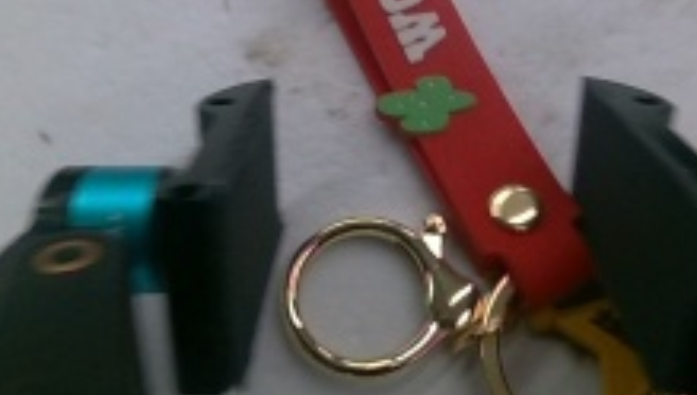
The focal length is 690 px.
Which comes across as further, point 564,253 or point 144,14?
point 144,14

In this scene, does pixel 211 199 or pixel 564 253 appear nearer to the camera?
pixel 211 199

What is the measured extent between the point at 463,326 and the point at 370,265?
0.016 meters

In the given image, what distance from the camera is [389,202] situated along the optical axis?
0.111 metres

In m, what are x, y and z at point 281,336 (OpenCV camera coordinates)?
(-0.010, 0.020, 0.104)

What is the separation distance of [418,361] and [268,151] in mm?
38

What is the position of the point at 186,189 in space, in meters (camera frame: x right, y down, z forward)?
(-0.017, -0.001, 0.074)

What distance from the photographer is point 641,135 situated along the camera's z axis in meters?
0.079

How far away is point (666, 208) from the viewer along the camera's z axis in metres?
0.074

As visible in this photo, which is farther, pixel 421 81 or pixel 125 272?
pixel 421 81

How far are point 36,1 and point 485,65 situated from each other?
0.083 meters

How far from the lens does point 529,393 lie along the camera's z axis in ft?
0.331

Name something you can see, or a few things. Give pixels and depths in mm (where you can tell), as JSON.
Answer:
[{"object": "gold ring", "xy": [361, 297]}, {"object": "red keychain strap", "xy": [424, 46], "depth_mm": 111}]

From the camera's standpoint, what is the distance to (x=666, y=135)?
3.13 inches

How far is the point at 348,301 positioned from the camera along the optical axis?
10.6cm

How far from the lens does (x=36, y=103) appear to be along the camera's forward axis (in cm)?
11.9

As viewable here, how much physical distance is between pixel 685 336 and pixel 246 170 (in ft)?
0.166

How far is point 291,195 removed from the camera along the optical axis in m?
0.112
